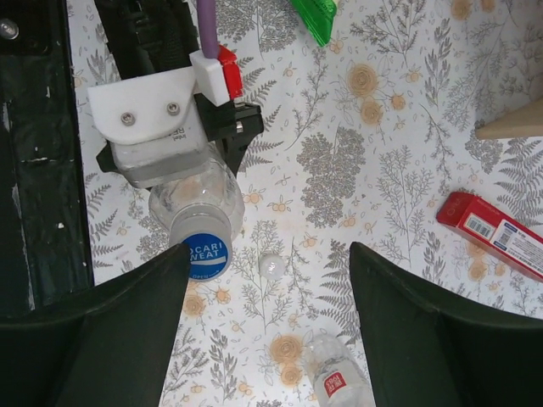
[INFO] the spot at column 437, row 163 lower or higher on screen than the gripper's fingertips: Higher.
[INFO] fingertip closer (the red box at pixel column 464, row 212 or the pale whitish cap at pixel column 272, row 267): The pale whitish cap.
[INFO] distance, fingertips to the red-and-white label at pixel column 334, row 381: 28.8 centimeters.
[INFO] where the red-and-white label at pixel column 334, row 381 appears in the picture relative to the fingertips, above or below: Below.
